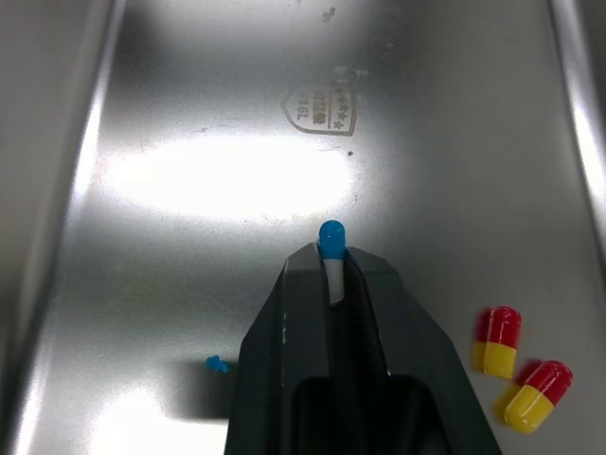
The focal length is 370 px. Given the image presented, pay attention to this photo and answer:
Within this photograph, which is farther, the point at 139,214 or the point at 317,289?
the point at 139,214

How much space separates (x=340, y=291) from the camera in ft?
0.314

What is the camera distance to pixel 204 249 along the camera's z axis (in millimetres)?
102

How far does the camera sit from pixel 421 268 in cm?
10.5

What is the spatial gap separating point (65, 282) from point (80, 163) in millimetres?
34

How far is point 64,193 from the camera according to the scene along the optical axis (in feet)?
0.335

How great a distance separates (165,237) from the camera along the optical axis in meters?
0.102

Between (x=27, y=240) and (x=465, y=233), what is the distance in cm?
12.1

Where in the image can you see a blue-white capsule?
(330, 250)

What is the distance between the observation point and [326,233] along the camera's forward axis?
10.3cm

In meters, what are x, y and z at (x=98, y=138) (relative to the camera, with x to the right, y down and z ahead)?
(-0.061, -0.028, 0.109)

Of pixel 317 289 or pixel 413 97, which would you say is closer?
pixel 317 289

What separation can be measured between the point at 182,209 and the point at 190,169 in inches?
0.49

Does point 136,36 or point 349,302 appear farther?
point 136,36

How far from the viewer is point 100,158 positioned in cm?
10.7

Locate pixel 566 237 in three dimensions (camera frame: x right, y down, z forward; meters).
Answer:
(0.080, 0.002, 0.110)

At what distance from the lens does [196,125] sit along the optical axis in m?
0.112

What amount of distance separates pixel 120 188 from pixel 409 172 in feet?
0.281
